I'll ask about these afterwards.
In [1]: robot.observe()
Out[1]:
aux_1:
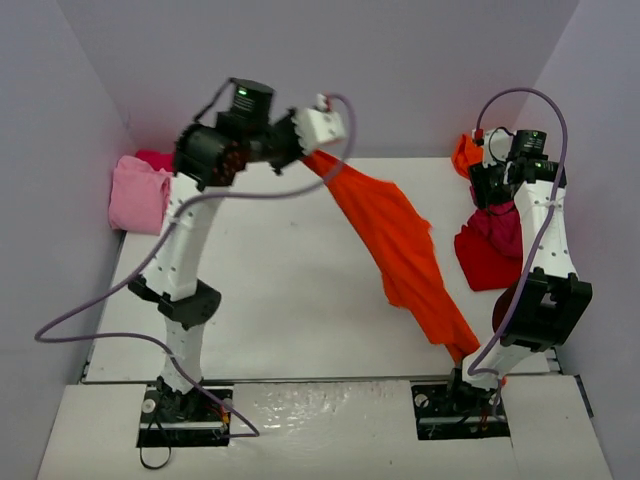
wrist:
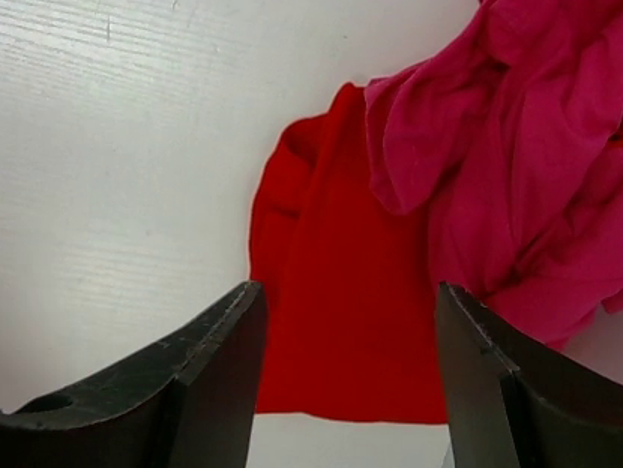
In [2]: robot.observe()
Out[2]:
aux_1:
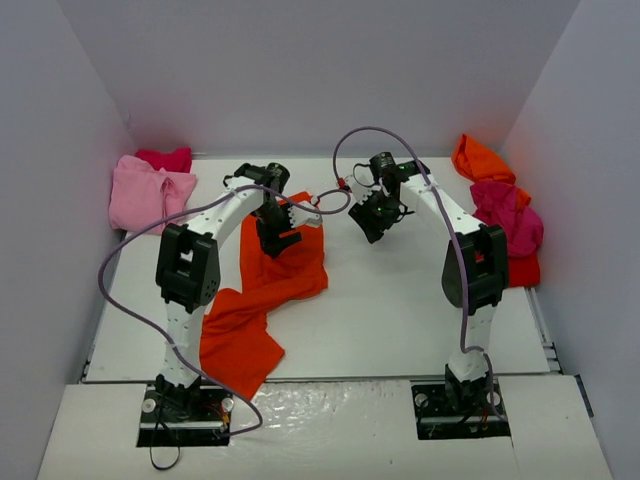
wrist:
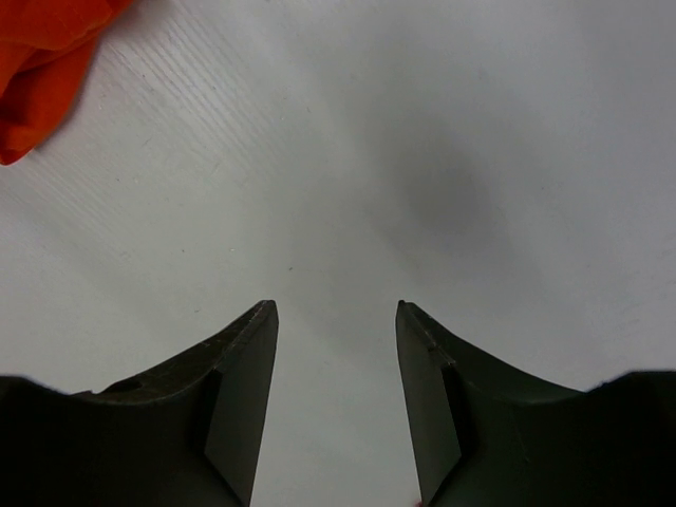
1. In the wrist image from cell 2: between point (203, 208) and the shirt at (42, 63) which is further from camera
Point (203, 208) is more distant.
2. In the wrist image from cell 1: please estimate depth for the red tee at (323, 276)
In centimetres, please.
The depth is 33.5 cm.
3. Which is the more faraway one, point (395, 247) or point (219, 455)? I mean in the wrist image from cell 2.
The more distant is point (395, 247).
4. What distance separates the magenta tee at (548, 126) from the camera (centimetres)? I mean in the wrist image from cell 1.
29.0 cm or so.
